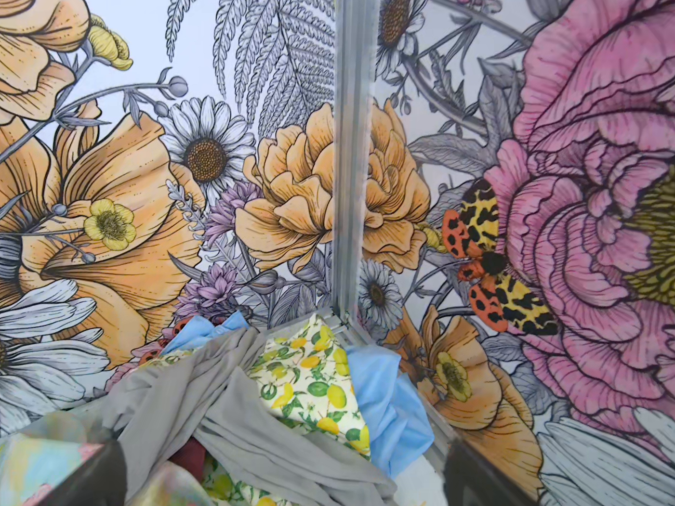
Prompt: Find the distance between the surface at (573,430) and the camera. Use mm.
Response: 345

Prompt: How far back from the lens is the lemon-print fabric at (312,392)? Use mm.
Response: 348

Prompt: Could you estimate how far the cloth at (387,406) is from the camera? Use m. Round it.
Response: 0.39

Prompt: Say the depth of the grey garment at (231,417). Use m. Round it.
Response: 0.31

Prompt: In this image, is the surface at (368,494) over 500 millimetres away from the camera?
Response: no

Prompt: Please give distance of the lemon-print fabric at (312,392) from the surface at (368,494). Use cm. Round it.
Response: 11

